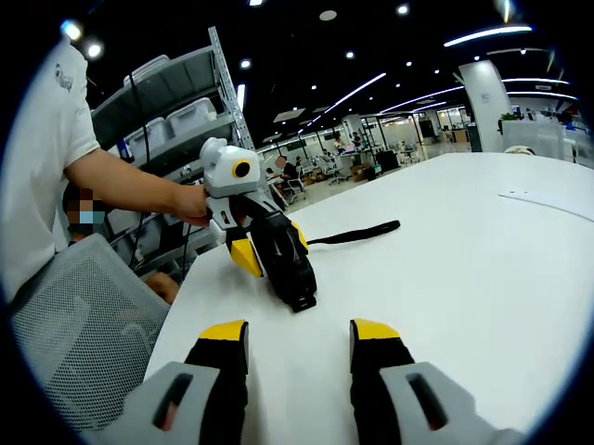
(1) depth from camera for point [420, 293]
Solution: Approximately 13.7 cm.
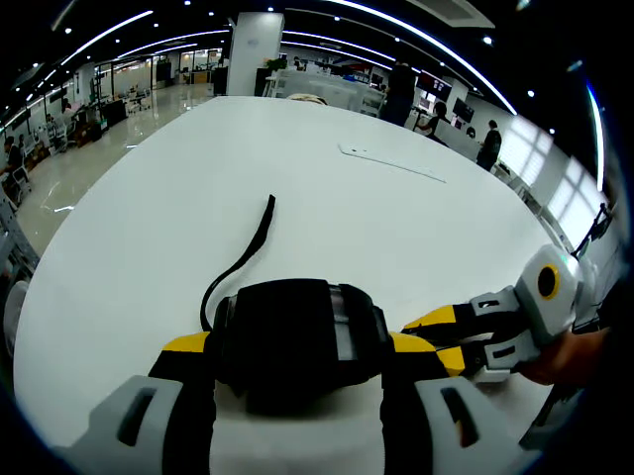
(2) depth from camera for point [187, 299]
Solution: Approximately 14.0 cm.
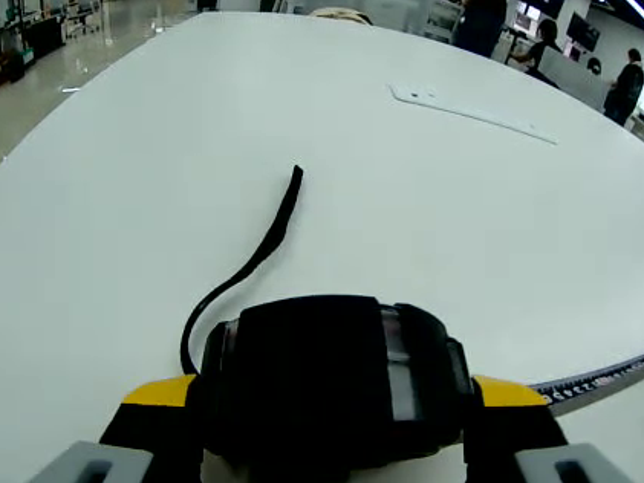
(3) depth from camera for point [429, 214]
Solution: Approximately 23.4 cm.
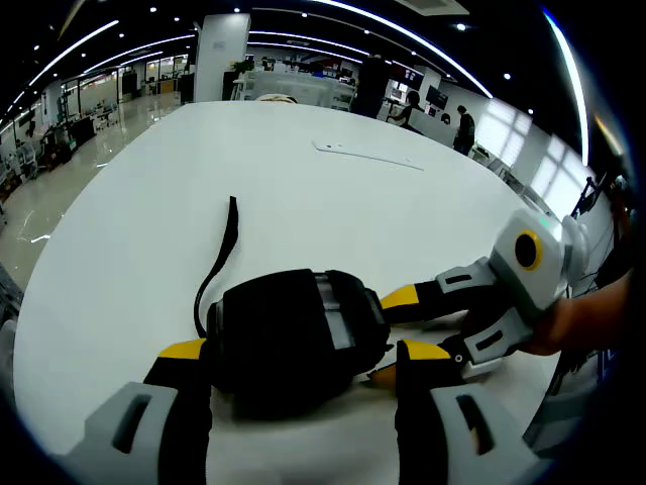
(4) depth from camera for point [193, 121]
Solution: Approximately 44.6 cm.
